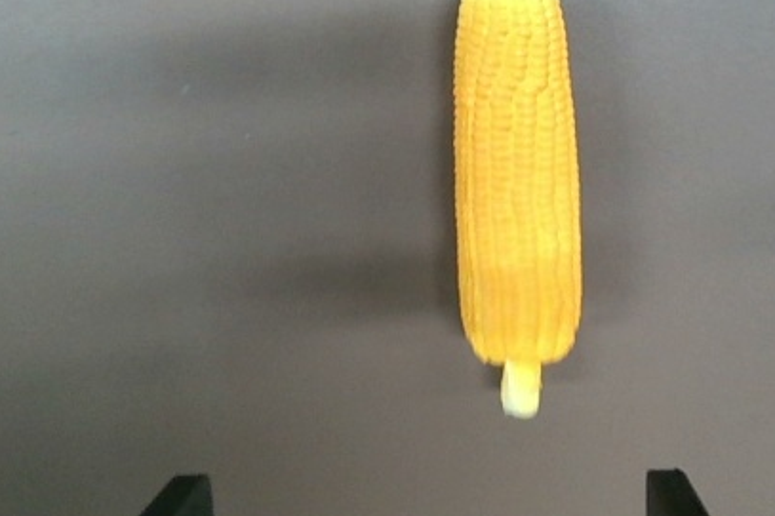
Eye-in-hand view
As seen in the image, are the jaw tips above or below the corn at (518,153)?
below
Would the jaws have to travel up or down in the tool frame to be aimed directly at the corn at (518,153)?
up
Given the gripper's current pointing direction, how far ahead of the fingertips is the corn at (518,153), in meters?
approx. 0.114 meters
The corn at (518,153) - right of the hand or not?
yes
